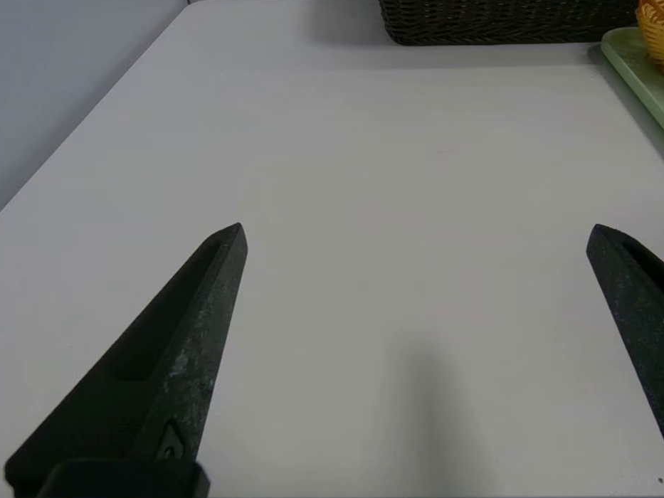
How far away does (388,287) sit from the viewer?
0.228 meters

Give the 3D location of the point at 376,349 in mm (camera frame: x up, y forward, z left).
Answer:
(-45, 204, -20)

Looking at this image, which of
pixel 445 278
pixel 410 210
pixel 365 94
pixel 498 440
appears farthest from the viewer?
pixel 365 94

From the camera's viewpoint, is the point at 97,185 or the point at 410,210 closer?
the point at 410,210

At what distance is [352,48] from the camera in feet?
1.417

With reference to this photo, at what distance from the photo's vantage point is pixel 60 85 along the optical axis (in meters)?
0.371

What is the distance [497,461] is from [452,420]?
22 mm

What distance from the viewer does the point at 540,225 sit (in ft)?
0.802

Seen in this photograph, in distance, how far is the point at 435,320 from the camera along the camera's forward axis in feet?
0.691

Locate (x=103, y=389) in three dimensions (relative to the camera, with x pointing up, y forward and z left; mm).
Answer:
(-22, 76, 36)

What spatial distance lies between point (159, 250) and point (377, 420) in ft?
0.515

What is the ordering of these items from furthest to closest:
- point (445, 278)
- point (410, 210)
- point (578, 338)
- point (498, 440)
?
point (410, 210)
point (445, 278)
point (578, 338)
point (498, 440)

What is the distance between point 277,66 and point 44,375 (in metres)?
0.311

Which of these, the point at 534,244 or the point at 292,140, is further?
the point at 292,140

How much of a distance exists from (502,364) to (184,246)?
180mm

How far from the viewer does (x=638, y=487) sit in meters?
0.151

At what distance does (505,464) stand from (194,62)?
42.5 cm

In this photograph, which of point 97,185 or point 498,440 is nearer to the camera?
point 498,440

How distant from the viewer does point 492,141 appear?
0.303 metres

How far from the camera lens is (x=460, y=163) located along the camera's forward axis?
29.0 cm

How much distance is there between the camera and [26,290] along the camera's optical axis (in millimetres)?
256

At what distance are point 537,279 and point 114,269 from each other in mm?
223

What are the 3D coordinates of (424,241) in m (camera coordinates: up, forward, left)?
(0.004, 0.247, -0.051)
